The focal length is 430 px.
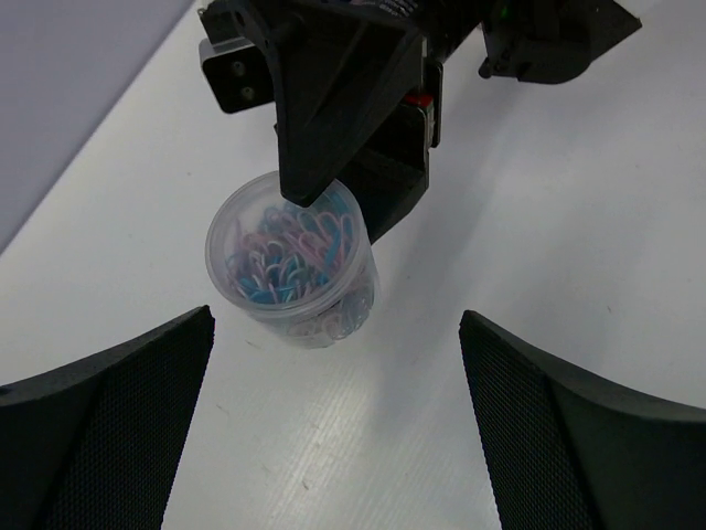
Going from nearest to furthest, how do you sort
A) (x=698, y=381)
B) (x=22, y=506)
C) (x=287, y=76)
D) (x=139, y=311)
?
(x=22, y=506)
(x=287, y=76)
(x=698, y=381)
(x=139, y=311)

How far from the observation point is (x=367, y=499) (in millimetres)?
360

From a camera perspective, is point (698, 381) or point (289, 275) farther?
point (698, 381)

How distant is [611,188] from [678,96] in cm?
12.5

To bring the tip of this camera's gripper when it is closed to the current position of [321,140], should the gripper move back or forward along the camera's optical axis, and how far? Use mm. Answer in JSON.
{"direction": "forward", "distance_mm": 23}

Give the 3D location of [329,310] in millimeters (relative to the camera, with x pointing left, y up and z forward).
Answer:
(8, -16, 160)

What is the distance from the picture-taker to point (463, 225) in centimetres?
42.0

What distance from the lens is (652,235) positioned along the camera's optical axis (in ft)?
1.291

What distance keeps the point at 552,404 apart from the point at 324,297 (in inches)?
3.45

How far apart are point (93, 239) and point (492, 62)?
43.4 centimetres

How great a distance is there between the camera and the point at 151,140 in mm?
499

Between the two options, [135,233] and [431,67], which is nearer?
[431,67]

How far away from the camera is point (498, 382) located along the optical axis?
111 millimetres

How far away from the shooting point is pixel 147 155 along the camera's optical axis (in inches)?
19.43

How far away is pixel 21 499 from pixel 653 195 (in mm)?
488

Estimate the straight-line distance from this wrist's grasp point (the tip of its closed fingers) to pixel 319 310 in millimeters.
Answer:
9

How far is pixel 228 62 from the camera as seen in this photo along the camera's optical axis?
0.264 metres

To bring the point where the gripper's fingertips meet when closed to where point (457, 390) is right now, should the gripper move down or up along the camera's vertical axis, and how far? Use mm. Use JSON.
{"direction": "down", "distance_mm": 89}

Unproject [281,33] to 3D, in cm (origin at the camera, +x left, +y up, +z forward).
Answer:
(3.1, 10.4, 19.1)

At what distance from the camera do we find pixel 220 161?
478 mm

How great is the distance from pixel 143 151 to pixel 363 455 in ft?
1.335

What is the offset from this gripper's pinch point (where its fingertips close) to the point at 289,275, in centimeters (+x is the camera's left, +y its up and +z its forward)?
(1.7, 1.5, 0.9)

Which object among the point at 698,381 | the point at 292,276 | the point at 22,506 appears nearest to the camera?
the point at 22,506

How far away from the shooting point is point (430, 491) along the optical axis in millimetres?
356

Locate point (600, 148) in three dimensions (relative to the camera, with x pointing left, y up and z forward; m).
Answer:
(-0.248, 0.118, 0.425)

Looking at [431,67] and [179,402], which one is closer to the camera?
[179,402]

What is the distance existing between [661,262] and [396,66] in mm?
348
